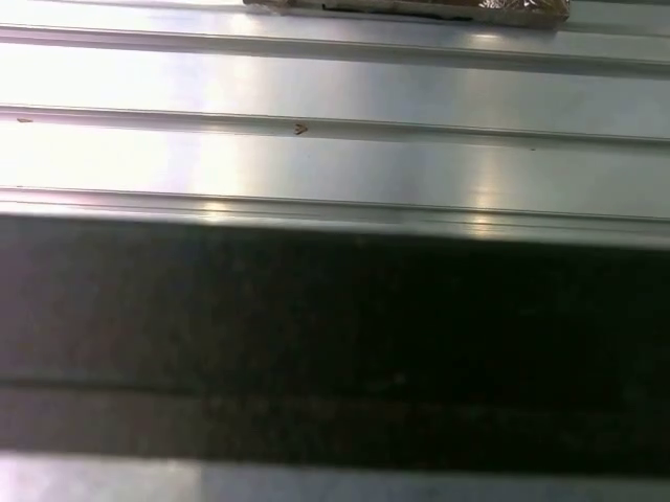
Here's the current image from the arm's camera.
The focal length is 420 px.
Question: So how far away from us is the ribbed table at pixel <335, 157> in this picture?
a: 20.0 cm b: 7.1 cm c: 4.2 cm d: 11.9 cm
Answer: a

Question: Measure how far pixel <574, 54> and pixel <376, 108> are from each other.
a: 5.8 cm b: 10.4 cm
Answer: b

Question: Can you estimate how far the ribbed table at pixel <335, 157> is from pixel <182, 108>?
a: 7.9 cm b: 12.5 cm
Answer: a

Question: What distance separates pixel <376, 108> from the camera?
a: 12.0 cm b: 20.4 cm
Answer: b

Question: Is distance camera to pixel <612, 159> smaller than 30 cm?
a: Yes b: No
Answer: a

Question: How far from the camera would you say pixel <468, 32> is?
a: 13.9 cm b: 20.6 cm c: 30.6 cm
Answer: b

